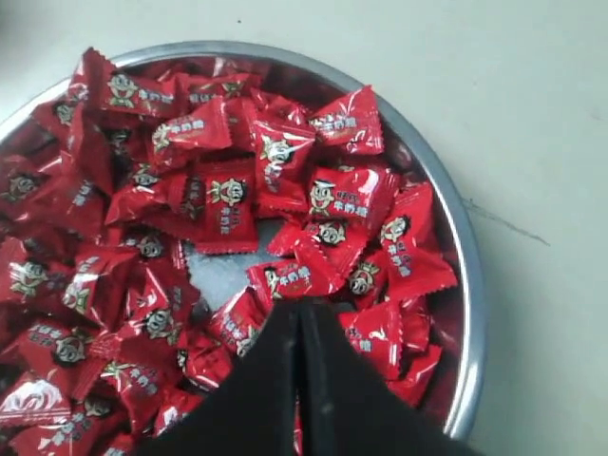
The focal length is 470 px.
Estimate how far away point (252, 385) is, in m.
0.077
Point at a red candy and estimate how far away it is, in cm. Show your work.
Pixel: (374, 332)
Edge pixels: (367, 310), (384, 376)
Size in pixels = sqrt((384 - 367)**2 + (376 - 310)**2) = 68 px
Actual size ~ 2.5 cm
Distance from the camera = focal length * actual size / size in pixels = 470 * 2.5 / 68 = 17.3 cm
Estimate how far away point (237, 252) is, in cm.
21.9
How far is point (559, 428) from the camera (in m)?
0.188
